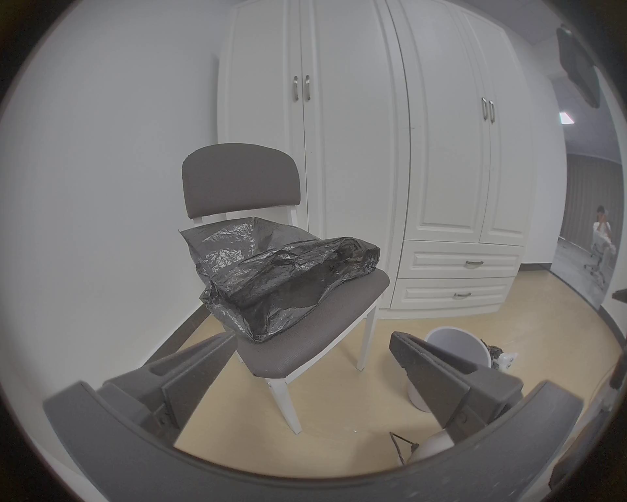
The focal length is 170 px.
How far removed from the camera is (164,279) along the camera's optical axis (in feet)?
1.898

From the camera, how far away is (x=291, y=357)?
0.700 feet

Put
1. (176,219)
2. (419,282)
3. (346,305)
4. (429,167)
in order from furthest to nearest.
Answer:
(419,282), (176,219), (429,167), (346,305)

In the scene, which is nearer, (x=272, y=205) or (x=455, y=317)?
(x=272, y=205)

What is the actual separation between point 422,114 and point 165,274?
3.999 ft

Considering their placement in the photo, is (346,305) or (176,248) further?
(176,248)

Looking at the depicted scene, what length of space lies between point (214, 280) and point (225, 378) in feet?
1.931

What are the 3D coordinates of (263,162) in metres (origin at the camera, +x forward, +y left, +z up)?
(0.489, 0.158, 0.283)

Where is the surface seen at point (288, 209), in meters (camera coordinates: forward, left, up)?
(0.629, 0.093, 0.162)

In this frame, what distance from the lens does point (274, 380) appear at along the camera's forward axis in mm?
210

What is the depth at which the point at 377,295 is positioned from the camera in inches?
14.20

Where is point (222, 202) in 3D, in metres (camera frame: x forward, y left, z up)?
(0.424, 0.247, 0.135)

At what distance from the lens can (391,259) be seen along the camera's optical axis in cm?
69.2

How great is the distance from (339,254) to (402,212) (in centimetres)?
43.0

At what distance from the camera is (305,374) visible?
57.5cm

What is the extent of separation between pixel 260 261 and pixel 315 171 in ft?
1.623

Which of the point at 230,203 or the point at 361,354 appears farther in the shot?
the point at 361,354

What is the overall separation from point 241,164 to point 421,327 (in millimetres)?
1052

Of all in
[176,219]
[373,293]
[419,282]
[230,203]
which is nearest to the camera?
[373,293]

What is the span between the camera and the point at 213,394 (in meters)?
0.453

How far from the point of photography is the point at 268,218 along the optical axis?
0.696m

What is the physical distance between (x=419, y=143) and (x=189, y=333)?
136.0cm

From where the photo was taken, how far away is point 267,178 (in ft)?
1.668
